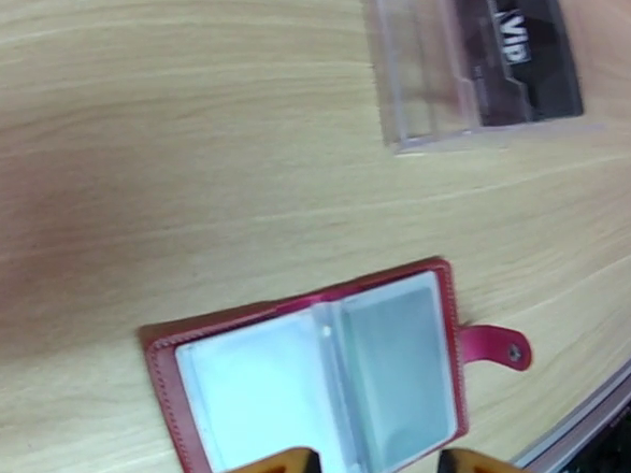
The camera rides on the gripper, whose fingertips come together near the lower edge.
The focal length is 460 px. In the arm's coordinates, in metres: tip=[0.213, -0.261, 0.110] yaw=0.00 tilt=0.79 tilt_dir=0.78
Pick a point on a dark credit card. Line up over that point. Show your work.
Dark credit card: pixel (508, 13)
Going straight down, the gripper lands at: (231, 373)
Gap right in the image ≈ 0.124 m
Gap up in the image ≈ 0.176 m
Image right, in the arm's axes = (cos(yaw), sin(yaw)) = (cos(0.00), sin(0.00)) = (1.000, 0.000)
Image up, in the arm's axes = (-sin(yaw), cos(yaw)) = (0.000, 1.000)
Move = gap right * image right + gap up * image up = 0.124 * (1.000, 0.000) + 0.176 * (0.000, 1.000) = (0.124, 0.176) m
Goal = tip + move = (0.213, -0.261) + (0.124, 0.176) = (0.337, -0.085) m
Distance to move = sqrt(0.124^2 + 0.176^2) = 0.215 m
Lined up already (within 0.02 m)? 0.215 >= 0.02, so no
